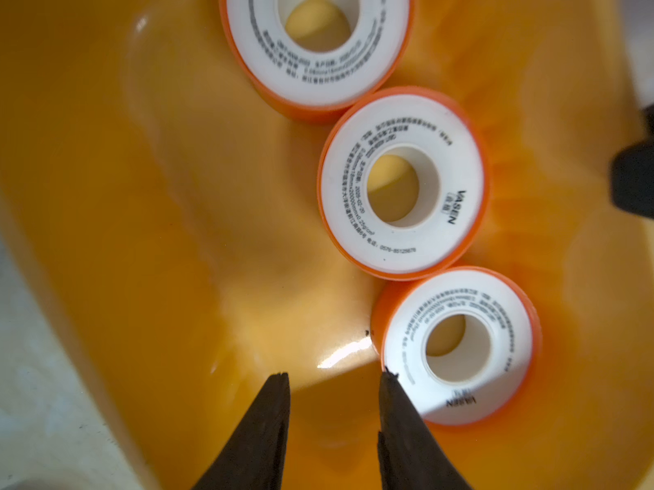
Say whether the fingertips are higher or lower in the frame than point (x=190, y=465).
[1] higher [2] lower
[1]
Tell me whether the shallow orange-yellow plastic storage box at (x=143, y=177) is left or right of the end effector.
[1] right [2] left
[2]
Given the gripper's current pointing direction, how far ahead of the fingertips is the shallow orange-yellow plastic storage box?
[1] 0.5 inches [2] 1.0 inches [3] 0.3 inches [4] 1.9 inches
[4]
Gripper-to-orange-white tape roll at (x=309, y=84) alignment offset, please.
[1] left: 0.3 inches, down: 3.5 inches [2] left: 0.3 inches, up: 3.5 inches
[2]
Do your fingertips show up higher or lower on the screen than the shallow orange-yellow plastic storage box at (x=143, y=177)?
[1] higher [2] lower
[2]
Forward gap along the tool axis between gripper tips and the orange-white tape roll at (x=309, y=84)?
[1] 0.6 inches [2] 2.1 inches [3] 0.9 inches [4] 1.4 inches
[2]
